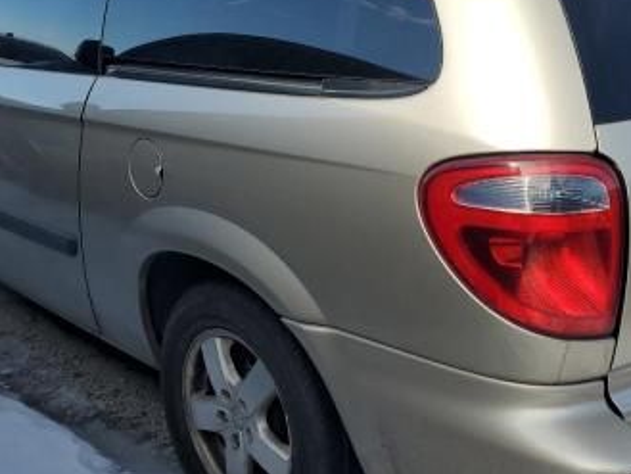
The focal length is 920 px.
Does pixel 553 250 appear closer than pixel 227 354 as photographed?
Yes

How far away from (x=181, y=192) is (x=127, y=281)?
44 centimetres

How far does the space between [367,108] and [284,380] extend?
2.21 ft

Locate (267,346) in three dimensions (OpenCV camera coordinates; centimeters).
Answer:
(-11, 25, 211)

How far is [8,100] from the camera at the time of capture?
2.83 m

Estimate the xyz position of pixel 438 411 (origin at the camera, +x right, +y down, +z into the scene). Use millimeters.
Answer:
(235, 332, 1762)

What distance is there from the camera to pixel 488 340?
5.41 feet

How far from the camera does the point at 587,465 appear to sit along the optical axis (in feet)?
5.27

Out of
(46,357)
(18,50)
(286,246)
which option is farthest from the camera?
(46,357)

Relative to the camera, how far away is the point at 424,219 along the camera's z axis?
5.48ft

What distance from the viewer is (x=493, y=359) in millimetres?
1653

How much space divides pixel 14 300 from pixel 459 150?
9.36ft

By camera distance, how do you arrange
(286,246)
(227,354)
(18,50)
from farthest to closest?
(18,50) > (227,354) > (286,246)

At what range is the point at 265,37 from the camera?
2050 millimetres

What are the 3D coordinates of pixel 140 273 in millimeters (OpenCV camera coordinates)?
(-457, 94, 2452)

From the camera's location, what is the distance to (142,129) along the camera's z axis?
2.29 m

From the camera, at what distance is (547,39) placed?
1.61 m

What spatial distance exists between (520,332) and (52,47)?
1723mm

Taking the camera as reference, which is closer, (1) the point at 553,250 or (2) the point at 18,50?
(1) the point at 553,250

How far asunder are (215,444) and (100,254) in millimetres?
612

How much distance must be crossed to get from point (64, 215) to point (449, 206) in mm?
1449

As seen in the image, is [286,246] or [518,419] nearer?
[518,419]

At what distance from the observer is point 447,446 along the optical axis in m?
1.77
